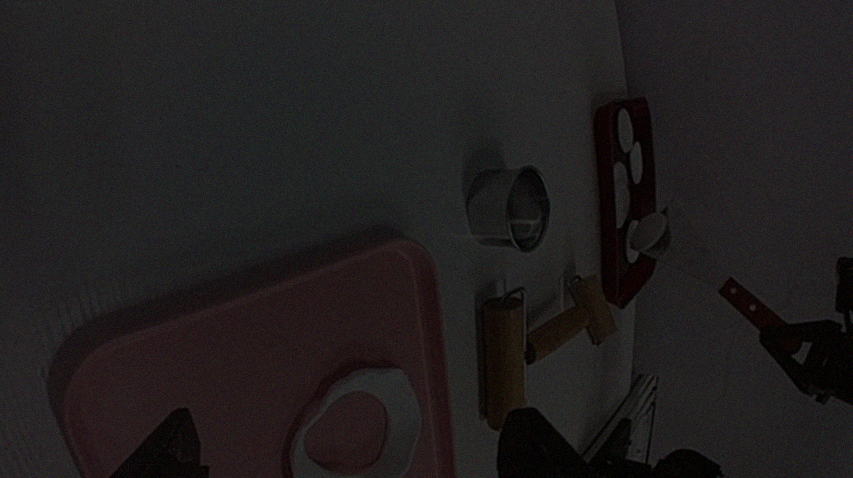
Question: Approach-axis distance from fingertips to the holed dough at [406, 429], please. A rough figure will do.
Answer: 14 centimetres

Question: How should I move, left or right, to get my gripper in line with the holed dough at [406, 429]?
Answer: Right

